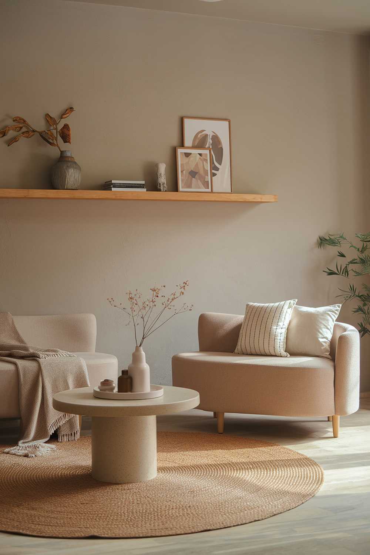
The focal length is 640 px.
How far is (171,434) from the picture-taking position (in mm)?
4023

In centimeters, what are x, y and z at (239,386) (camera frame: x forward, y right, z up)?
(397, 34, -67)

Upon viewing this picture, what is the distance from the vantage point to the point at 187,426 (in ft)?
14.0

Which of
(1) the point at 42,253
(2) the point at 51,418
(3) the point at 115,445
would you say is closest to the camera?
(3) the point at 115,445

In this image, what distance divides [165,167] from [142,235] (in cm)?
56

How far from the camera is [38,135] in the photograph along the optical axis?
15.1 ft

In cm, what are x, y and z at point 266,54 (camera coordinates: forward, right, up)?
(519, 66, 180)

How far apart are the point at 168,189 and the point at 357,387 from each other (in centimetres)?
202

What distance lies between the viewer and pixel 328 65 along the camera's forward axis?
17.6 ft

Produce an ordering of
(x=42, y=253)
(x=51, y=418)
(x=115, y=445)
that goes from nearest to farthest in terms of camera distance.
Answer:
1. (x=115, y=445)
2. (x=51, y=418)
3. (x=42, y=253)

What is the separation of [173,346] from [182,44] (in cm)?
232

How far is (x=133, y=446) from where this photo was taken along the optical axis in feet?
9.69

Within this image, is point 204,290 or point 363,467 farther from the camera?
point 204,290

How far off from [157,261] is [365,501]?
2.62 m

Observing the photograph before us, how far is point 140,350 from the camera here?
3.08 metres

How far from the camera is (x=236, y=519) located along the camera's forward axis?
253 centimetres

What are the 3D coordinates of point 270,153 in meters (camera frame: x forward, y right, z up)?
(5.21, 0.69, 1.01)

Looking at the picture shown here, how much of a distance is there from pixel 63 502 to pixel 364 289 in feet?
11.5

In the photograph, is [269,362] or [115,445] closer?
[115,445]

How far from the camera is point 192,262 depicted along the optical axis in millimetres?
5016

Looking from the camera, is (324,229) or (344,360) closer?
(344,360)

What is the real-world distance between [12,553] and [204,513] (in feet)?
2.50

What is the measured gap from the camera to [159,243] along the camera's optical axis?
4.92m
